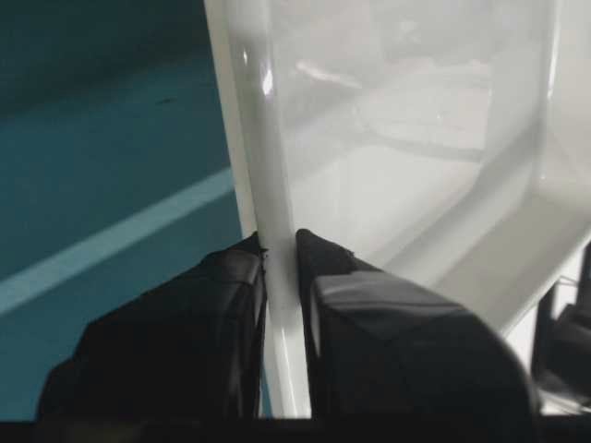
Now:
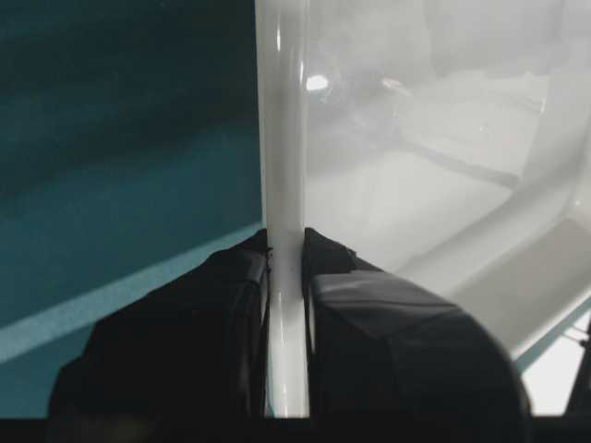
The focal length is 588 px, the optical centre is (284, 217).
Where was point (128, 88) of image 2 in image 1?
out of view
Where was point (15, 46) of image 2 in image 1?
out of view
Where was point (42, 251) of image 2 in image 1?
out of view
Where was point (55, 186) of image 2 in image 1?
out of view
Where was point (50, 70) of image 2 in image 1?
out of view
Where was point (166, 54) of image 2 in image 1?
out of view
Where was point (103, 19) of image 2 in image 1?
out of view
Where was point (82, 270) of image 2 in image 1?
out of view
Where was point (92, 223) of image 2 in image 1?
out of view
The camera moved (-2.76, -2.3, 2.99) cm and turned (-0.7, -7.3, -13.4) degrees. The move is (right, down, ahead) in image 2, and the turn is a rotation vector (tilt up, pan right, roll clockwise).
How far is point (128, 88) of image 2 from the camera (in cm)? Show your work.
Same point in image 1: out of view, so can't triangulate
Depth by eye ≈ 16.5 cm
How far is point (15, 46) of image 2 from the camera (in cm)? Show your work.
Same point in image 1: out of view, so can't triangulate
Depth by eye ≈ 14.3 cm
